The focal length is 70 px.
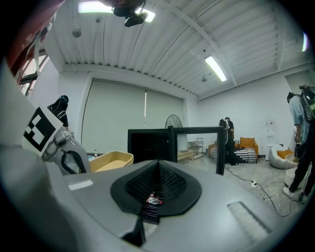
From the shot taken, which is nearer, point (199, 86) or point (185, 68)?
point (185, 68)

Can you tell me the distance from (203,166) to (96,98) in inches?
101.70

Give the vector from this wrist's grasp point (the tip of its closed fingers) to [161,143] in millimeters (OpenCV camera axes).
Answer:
(33, 104, 485)

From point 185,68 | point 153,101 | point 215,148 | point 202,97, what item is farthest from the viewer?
point 202,97

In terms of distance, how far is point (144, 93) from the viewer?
237.1 centimetres

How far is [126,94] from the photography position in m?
2.08

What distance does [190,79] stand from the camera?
91.94 inches

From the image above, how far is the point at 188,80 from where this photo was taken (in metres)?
2.40

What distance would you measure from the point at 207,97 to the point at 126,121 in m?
3.57

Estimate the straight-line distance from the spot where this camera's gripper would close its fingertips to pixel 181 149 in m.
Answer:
0.42

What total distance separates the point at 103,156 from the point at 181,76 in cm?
279.4

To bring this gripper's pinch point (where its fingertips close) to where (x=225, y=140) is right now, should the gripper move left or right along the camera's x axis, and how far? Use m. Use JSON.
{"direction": "right", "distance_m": 0.472}

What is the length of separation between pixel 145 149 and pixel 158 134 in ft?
0.59

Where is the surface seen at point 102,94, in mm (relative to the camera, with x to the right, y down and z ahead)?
(-1597, -849, 1730)

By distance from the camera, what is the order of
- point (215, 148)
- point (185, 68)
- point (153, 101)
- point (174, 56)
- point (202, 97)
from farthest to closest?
point (202, 97), point (153, 101), point (185, 68), point (174, 56), point (215, 148)

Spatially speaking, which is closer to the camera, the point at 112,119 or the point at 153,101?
the point at 112,119

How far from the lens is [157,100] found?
2.59 metres

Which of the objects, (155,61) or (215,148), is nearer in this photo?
(215,148)

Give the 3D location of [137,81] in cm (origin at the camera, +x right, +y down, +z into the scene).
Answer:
(-67.3, -133.1, 211.2)

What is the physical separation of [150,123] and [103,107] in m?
1.49

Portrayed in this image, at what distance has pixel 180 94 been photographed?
2859mm

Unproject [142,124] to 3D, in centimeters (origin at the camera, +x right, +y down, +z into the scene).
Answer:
(-47.6, 0.3, 225.6)

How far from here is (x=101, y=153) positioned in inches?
63.04

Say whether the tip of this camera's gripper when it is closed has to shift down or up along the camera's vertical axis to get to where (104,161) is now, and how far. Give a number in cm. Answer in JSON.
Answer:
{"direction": "down", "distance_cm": 7.8}

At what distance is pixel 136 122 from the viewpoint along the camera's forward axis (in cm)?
215.8

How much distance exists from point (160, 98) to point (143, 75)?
98.8cm

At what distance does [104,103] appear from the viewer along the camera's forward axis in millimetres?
1751
